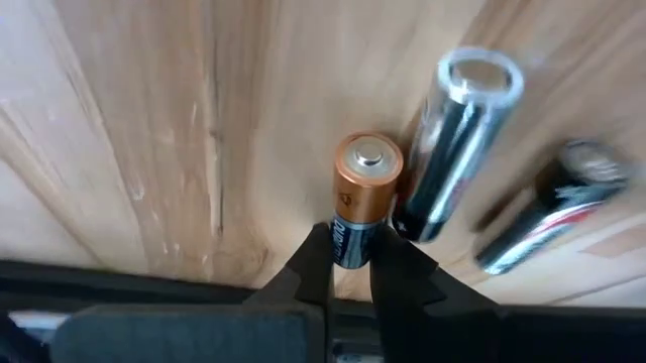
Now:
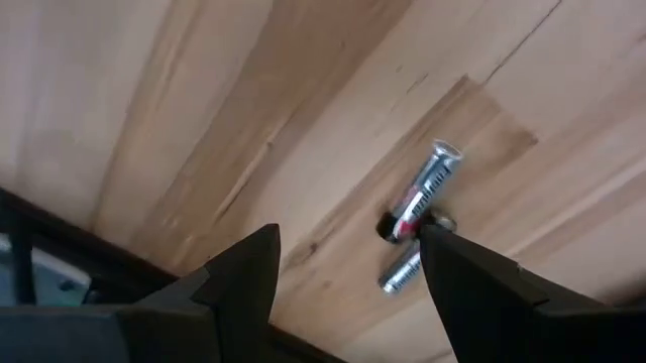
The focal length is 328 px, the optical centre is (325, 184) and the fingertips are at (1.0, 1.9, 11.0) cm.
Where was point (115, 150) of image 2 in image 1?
[44, 203]
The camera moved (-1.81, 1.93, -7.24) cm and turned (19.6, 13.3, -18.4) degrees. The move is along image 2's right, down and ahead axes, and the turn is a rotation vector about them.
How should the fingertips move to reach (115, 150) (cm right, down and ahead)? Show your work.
In image 1: (44, 203)
Lens distortion: small
With the camera's turn undone = (44, 203) rotated by (-19.6, -13.3, 18.4) degrees = (-147, 204)
Shift in x = -147 - 115 = -262 px
Pixels from centre = -147 - 325 = -472 px
Depth = (focal length × move right - pixels from centre × move ahead) / shift = (328 × (-1.81) - (-472) × (-7.24)) / (-262) = (-593.68 - 3417.28) / (-262) = -4010.96 / (-262) = 15.3 cm
Right of the camera = (x - centre x) × depth / focal length = (115 - 325) × 15.3 / 328 = -9.8 cm
Down from the camera = (y - centre y) × depth / focal length = (150 - 184) × 15.3 / 328 = -1.6 cm
From the fingertips = (right, down, depth) - fingertips = (-9.8, -1.6, 15.3) - (1.0, 1.9, 11.0) = (-10.8, -3.5, 4.3) cm
Between the fingers? no
